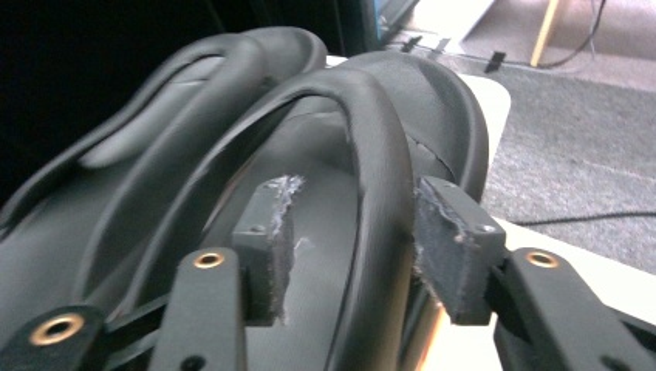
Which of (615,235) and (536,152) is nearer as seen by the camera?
(615,235)

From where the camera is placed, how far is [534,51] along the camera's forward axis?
4.234 ft

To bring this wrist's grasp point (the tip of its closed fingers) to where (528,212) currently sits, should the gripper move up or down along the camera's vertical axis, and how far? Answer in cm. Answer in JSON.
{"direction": "down", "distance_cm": 7.5}

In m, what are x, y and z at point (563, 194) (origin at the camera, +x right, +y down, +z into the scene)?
(0.703, 0.027, 0.992)

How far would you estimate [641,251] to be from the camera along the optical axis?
856mm

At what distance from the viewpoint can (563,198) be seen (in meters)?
0.98

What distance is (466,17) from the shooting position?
1580 millimetres

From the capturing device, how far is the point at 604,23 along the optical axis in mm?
1361

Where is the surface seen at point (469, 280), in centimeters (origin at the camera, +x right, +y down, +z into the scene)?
(3.1, 2.1, 7.3)

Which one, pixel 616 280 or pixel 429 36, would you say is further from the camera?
pixel 429 36

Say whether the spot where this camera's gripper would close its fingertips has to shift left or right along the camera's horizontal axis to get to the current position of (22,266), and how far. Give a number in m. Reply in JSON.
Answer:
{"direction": "left", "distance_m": 0.189}

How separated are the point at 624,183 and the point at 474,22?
96.1 centimetres

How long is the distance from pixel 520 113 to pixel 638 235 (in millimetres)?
523

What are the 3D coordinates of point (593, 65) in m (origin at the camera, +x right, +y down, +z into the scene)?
(0.997, -0.448, 1.251)

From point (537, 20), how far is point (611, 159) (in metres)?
0.80

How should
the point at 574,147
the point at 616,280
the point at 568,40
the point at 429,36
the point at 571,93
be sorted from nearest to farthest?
the point at 616,280, the point at 574,147, the point at 571,93, the point at 568,40, the point at 429,36

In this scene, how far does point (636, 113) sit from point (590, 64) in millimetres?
278

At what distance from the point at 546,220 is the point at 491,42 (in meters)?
0.89

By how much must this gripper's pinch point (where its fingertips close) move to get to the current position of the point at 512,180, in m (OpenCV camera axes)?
(0.580, -0.022, 0.950)

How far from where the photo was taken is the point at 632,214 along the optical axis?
0.92 meters

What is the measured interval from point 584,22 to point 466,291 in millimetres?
1829

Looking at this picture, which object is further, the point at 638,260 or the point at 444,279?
the point at 638,260

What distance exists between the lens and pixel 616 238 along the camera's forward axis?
88.5 centimetres

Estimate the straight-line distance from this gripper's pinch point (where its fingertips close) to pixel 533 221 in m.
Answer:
1.04

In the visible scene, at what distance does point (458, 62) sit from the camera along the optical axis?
56.36 inches

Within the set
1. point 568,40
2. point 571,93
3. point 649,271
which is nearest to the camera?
point 649,271

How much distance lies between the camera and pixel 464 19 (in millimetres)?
1572
